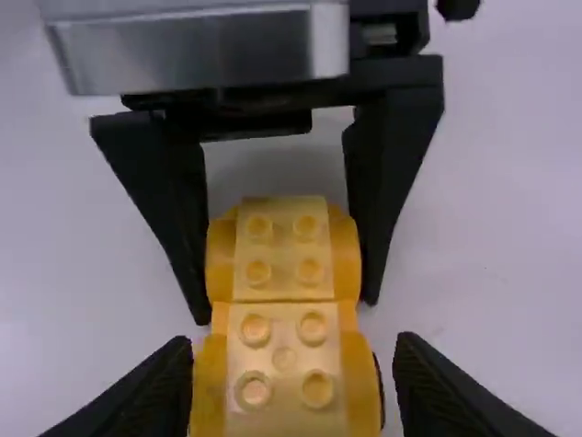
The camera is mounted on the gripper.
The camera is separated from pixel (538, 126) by 20.4 centimetres.
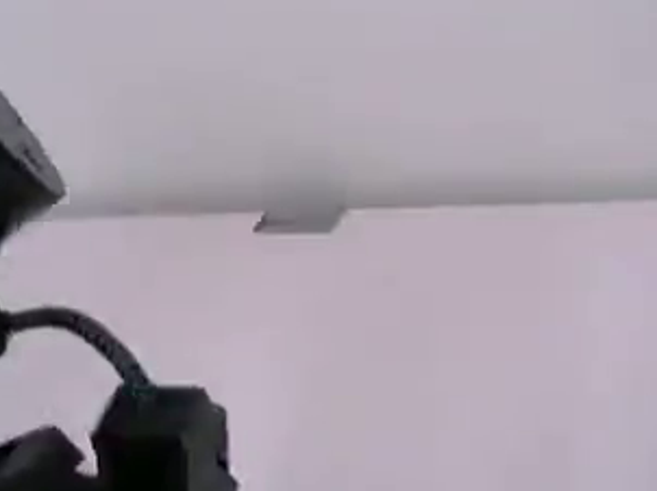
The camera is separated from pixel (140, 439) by 18.5 centimetres.
